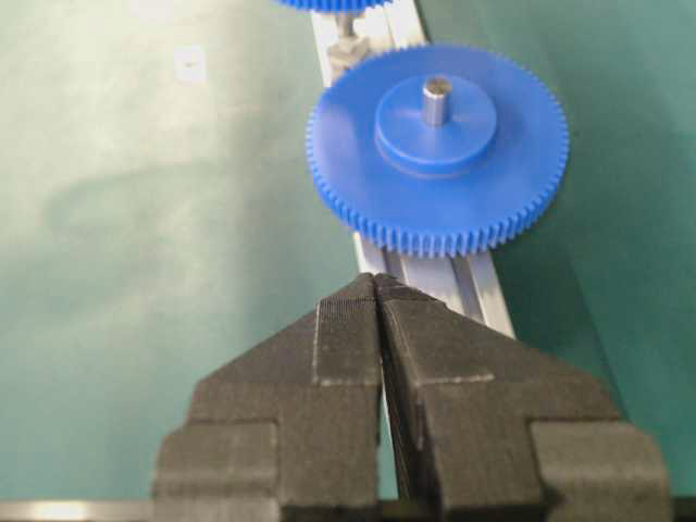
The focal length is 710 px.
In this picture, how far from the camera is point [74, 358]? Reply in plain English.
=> Roughly 366 mm from the viewpoint.
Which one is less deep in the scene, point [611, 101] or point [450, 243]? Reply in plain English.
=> Point [450, 243] is closest.
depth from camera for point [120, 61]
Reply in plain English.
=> The camera is 477 mm from point [120, 61].
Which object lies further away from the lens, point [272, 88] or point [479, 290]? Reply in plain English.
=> It would be point [272, 88].
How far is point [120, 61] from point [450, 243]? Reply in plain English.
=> Estimated: 291 mm.
